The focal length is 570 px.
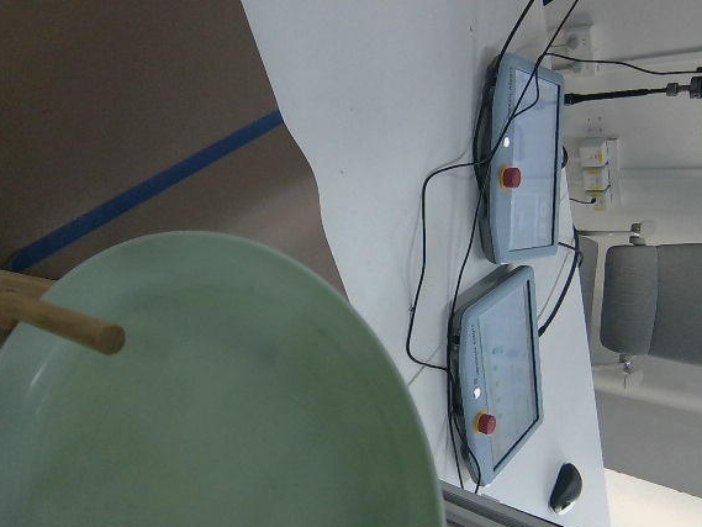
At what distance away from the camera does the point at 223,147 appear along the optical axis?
37.9 cm

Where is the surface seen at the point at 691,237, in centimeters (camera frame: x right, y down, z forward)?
(139.2, -10.6, 232.9)

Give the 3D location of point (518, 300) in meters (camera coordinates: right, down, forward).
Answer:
(0.268, 0.059, 0.911)

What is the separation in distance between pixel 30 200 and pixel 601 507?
1.55 meters

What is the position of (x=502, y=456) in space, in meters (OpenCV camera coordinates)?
(0.243, 0.309, 0.910)

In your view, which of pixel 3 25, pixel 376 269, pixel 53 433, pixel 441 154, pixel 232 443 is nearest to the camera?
pixel 232 443

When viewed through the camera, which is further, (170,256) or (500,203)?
(500,203)

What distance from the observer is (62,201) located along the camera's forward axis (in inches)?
12.06

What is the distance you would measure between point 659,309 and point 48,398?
7.587ft

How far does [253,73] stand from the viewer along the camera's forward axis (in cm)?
39.1

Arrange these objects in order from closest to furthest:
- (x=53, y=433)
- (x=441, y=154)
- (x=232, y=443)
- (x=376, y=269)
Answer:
1. (x=232, y=443)
2. (x=53, y=433)
3. (x=376, y=269)
4. (x=441, y=154)

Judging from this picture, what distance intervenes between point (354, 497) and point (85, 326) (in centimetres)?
9.5

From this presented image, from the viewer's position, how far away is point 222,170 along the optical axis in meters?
0.38

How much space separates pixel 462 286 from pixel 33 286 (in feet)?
2.23

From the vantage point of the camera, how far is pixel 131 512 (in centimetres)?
20.0

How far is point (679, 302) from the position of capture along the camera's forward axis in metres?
2.10

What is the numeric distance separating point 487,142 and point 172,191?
56.7 cm

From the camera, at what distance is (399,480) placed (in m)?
0.17

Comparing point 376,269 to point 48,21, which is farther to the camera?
point 376,269

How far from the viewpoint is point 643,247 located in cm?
212.8

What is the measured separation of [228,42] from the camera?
0.38 m

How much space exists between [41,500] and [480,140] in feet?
2.38

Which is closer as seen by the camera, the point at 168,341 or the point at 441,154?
the point at 168,341
